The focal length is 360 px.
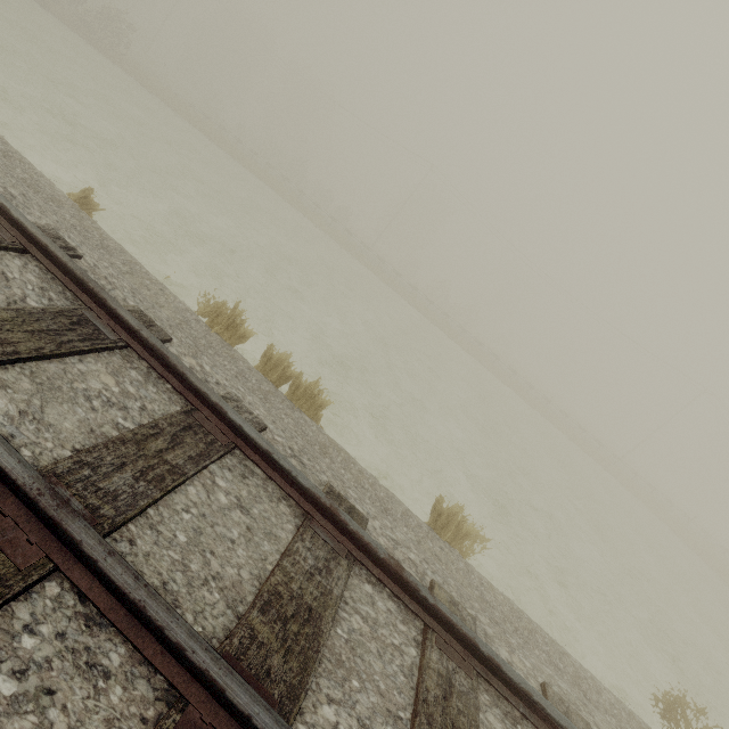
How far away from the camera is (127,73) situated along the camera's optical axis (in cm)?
2734

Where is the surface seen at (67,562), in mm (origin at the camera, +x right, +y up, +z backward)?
(-1500, -999, -1843)

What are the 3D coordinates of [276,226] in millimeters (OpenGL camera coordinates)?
(-5037, 7896, -20797)

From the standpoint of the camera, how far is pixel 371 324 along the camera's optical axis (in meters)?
17.4

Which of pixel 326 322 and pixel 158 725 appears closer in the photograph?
pixel 158 725

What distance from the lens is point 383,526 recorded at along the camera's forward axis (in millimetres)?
3861

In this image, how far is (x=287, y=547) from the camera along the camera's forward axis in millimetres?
2814

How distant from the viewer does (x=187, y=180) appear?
15797 millimetres

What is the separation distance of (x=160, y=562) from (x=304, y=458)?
1812mm

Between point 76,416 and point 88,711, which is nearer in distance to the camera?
point 88,711

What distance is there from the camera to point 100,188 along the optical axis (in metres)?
9.28

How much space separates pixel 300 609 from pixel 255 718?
761mm

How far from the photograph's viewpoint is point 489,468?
12.1 meters

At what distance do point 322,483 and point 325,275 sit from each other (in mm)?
16536

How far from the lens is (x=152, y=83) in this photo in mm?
29203

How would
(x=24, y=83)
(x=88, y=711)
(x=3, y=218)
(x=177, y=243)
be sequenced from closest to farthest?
(x=88, y=711) < (x=3, y=218) < (x=177, y=243) < (x=24, y=83)

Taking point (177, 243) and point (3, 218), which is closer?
point (3, 218)

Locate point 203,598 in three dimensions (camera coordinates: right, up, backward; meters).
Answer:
(-0.97, -1.41, -2.20)

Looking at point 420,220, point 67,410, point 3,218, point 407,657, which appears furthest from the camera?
point 420,220
